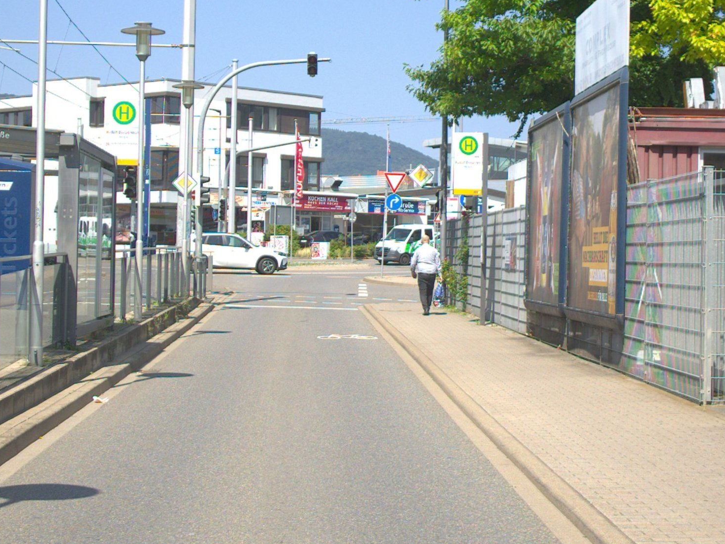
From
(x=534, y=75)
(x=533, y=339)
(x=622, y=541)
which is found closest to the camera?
(x=622, y=541)

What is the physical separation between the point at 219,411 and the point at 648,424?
3.95 meters

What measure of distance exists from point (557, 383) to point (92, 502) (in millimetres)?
8423

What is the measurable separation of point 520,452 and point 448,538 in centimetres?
342

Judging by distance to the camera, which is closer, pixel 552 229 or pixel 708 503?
pixel 708 503

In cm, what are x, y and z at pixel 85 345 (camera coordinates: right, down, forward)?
(-301, 80, 1831)

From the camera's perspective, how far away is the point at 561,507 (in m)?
9.92

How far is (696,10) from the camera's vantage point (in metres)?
31.5

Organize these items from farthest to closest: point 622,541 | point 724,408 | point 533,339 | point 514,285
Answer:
point 514,285 → point 533,339 → point 724,408 → point 622,541

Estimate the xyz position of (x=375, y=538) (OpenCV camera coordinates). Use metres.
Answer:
(0.07, 1.38, 8.81)

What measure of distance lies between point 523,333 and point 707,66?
10111 mm

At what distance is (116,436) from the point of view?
13215 millimetres

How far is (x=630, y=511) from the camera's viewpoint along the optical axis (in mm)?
9328

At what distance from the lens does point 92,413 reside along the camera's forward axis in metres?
15.0

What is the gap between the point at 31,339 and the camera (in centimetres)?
1596

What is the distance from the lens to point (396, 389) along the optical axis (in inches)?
699

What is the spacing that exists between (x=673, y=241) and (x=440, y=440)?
470 cm

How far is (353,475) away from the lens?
36.7 feet

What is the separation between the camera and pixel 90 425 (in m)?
14.1

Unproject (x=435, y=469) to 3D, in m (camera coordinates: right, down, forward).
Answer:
(0.50, 1.33, 11.48)

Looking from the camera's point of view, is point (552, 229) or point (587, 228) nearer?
point (587, 228)

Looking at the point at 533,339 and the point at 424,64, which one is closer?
the point at 533,339

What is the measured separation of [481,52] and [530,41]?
1.07 metres
